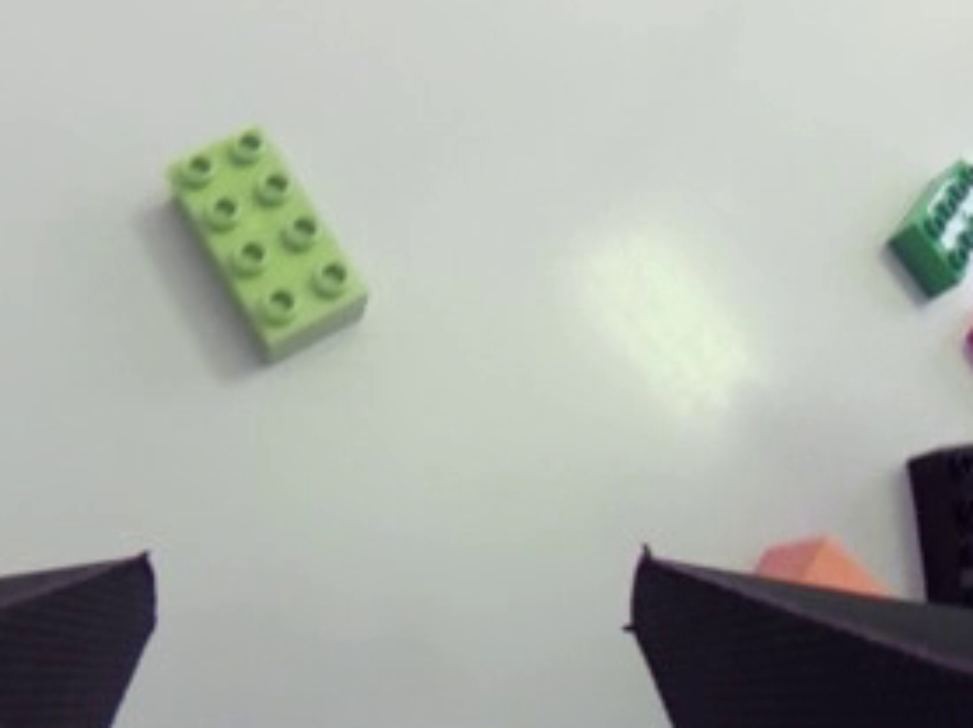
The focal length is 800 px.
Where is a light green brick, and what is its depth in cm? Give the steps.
Pixel: (257, 222)
Opposite edges: (218, 267), (315, 212)
Size in the image = √((315 − 218)² + (267 − 212)²) = 112 px
Physical size ≈ 3.0 cm
Distance from the camera = focal length × physical size ÷ size in the image = 800 × 3.0 ÷ 112 = 21.4 cm
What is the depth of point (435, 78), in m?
0.260
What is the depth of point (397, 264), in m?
0.237
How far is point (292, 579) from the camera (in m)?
0.206
